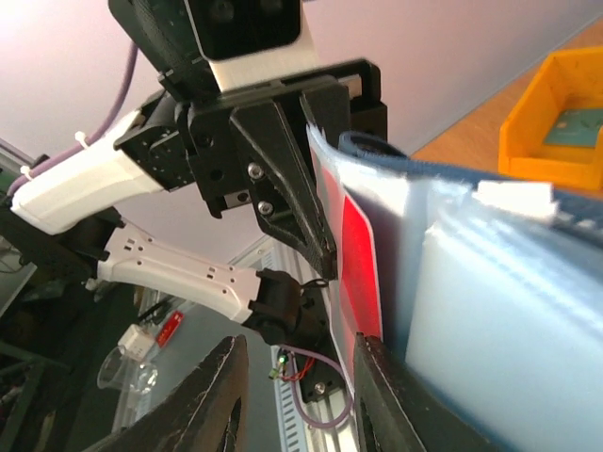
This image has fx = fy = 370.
1. camera to the surface at column 450, row 146 distance pls
(in centimetres) Round it.
64
2. Of the surface at column 401, row 32 and the surface at column 129, row 419, which sits deeper in the scene?
surface at column 129, row 419
3. Find the distance between the surface at column 510, row 242 and the camera. (in centimetres) Round it.
6
4. Give the depth of the surface at column 45, row 75 relative to the camera. (in centimetres) Round it.
58
5. Depth comparison between the surface at column 259, row 189 and the surface at column 32, row 367: which is farther?
surface at column 32, row 367
6. Distance from the surface at column 45, row 75 to the surface at column 450, row 146 in centimetres? Round it.
68
